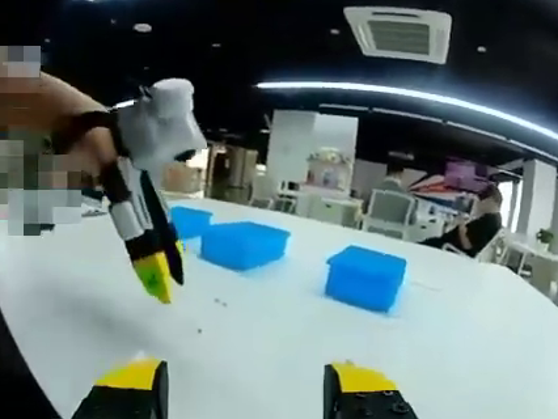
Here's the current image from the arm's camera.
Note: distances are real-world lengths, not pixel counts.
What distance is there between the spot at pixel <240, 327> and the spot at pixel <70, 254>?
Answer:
Approx. 347 millimeters
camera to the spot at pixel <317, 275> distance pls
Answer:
Approx. 504 millimeters
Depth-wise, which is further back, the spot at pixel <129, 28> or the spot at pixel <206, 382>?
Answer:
The spot at pixel <129, 28>
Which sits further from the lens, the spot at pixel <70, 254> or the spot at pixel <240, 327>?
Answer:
The spot at pixel <70, 254>
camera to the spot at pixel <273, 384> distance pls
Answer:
Approx. 199 millimeters
